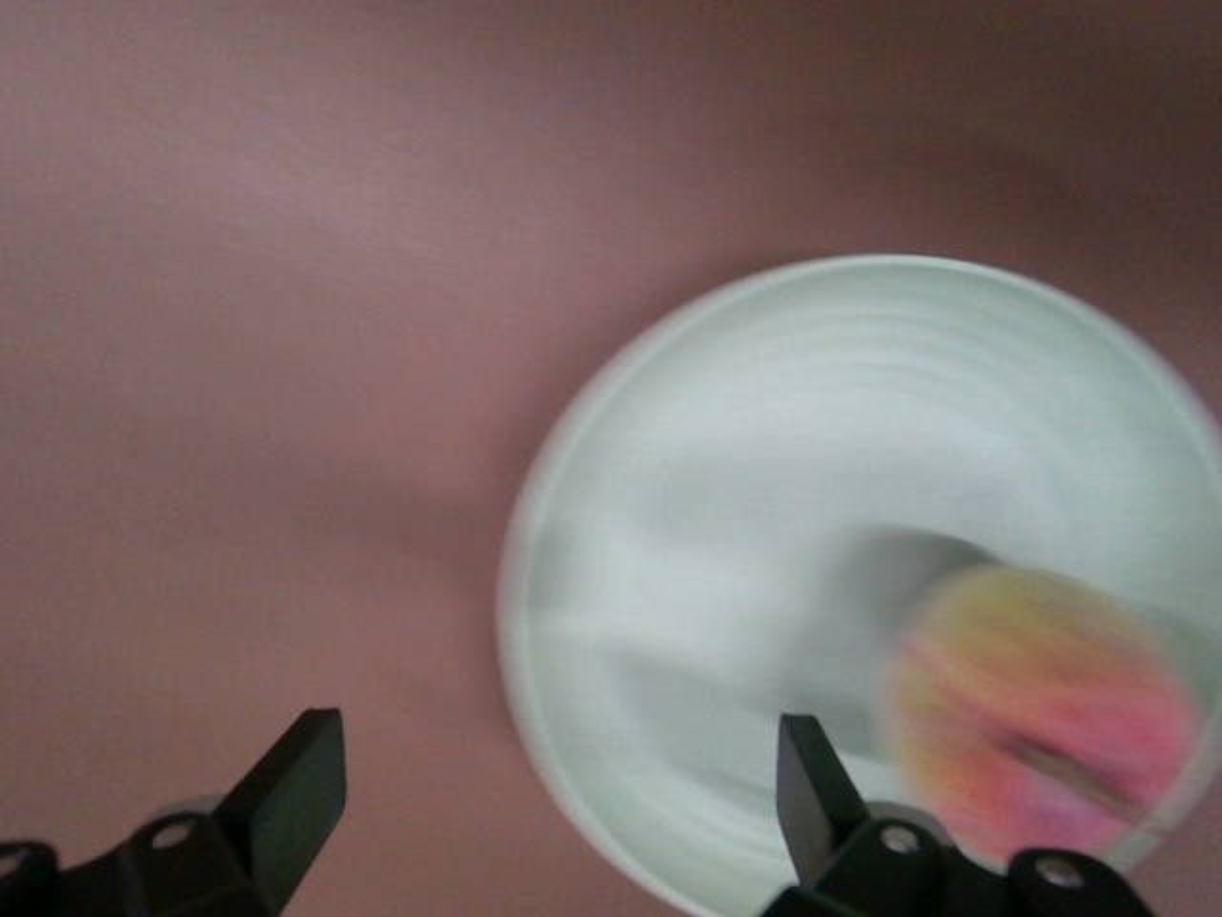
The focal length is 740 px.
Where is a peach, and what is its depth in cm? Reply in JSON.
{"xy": [1041, 725], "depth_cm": 18.5}
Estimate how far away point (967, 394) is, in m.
0.24
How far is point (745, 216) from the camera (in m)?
0.23
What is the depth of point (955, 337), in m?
0.23
